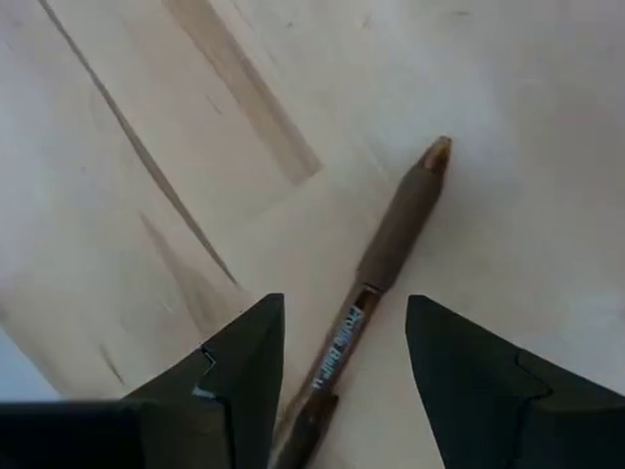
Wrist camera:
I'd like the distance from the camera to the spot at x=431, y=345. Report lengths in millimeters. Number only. 88
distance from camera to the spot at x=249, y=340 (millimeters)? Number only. 77
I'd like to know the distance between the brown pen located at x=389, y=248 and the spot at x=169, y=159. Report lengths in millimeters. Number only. 75
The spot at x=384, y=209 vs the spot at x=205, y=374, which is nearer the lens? spot at x=205, y=374
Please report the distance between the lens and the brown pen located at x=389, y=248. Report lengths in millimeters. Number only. 124
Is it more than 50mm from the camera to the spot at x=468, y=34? Yes.
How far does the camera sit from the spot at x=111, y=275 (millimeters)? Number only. 142
